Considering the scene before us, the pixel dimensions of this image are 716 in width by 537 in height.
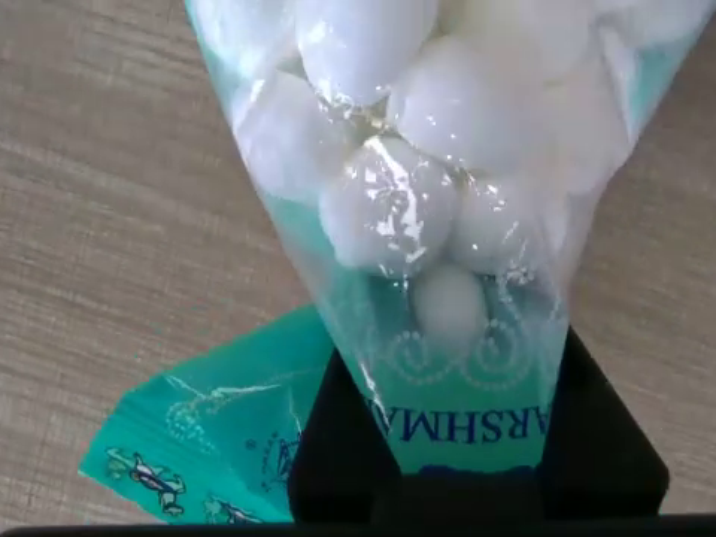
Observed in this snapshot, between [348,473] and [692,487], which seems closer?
[348,473]

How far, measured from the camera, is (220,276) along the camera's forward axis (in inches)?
6.41

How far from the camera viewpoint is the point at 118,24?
158 mm

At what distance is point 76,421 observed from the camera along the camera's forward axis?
0.169 meters

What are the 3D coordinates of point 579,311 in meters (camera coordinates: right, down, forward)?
(0.075, 0.015, 0.159)

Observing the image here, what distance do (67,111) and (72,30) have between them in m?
0.025

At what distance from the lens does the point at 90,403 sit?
0.168 m

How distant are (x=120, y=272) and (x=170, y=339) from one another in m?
0.027

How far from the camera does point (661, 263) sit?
6.18 inches

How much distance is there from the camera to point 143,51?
6.24 inches

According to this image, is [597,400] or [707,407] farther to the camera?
[707,407]

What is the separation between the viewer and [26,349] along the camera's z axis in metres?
0.168

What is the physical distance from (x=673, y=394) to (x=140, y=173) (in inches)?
7.63

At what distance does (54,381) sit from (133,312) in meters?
0.035

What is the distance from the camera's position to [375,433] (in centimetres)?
7.5

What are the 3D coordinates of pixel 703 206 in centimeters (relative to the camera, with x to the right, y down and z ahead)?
(11.8, -2.1, 15.5)

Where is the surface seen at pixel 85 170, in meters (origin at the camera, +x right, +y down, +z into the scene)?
(-0.087, -0.031, 0.162)

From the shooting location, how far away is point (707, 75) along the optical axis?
5.98 inches

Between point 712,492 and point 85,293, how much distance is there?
226 mm
